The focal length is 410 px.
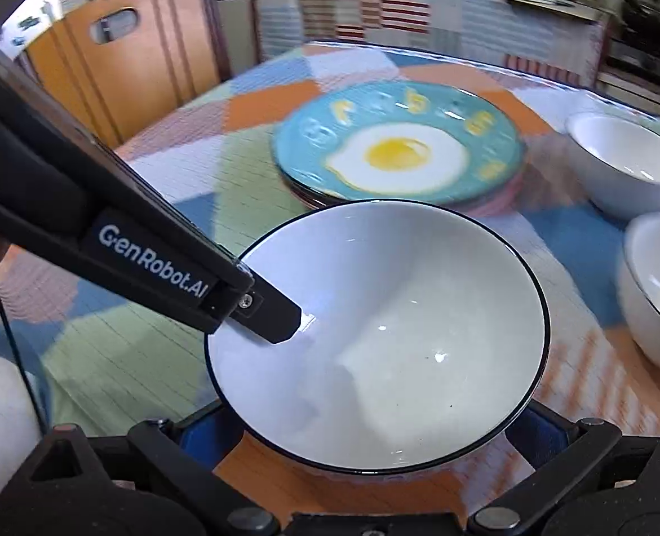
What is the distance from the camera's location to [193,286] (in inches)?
3.73

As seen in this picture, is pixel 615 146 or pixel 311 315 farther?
pixel 615 146

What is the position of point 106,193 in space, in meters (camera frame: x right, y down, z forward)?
(-0.041, -0.014, 0.068)

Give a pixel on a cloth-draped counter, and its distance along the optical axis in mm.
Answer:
[435,19], 1190 mm

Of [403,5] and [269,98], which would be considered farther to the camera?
[403,5]

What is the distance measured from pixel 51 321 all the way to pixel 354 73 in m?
0.499

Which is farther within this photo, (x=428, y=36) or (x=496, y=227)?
(x=428, y=36)

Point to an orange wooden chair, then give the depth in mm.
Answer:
(114, 52), 605 mm

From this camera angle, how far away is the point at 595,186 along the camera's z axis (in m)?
0.285

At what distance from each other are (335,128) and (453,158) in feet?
0.376

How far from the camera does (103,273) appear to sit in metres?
0.075

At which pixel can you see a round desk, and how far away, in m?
(164, 147), 0.468 m

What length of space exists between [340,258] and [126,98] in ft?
2.231

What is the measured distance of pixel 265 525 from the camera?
53mm

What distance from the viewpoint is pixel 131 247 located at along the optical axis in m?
0.077

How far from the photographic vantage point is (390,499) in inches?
7.00

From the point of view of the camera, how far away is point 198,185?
395 millimetres

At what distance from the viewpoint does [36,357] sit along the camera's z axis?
261 mm

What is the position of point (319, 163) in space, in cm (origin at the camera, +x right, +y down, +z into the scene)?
(-1.0, -8.6, 34.3)

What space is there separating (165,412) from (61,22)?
0.678 m
